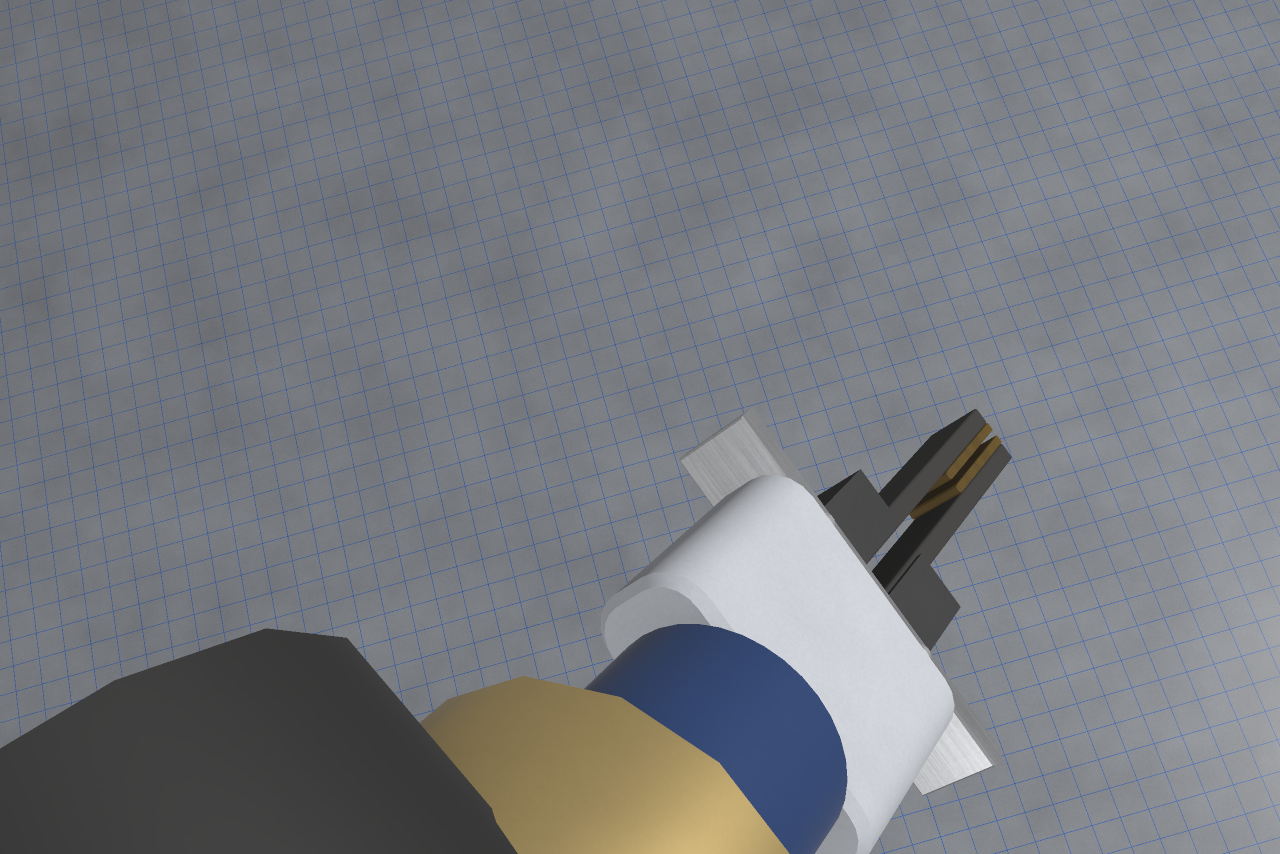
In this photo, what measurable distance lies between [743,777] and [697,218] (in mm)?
619

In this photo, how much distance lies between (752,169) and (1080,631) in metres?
0.313

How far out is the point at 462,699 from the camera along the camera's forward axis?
0.741 ft

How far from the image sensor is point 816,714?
24.9cm

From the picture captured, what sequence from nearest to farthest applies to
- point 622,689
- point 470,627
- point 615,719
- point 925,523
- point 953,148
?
1. point 615,719
2. point 622,689
3. point 925,523
4. point 470,627
5. point 953,148

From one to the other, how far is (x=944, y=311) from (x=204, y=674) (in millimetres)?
665

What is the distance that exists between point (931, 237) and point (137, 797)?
703mm

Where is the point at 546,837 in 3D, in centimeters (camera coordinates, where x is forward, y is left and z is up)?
(18.7, 1.2, -5.3)

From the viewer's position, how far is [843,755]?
0.253m

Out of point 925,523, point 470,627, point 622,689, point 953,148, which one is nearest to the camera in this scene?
point 622,689

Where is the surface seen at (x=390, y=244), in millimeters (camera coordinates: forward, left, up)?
(833, 143, 105)

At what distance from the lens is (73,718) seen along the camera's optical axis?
156mm

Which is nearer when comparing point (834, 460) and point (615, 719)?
point (615, 719)

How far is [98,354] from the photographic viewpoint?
0.824 m

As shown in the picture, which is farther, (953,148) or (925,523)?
(953,148)

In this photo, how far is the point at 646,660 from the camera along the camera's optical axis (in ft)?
0.819

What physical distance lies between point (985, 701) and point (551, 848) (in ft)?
1.854

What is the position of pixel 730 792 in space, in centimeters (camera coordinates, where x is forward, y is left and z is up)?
(20.6, -1.3, -5.2)

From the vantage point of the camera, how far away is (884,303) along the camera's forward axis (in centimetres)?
79.4

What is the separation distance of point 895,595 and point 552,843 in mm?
142

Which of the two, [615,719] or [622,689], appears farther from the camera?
[622,689]

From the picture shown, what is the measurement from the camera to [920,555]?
1.069 ft

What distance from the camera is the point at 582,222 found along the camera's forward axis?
0.828 metres
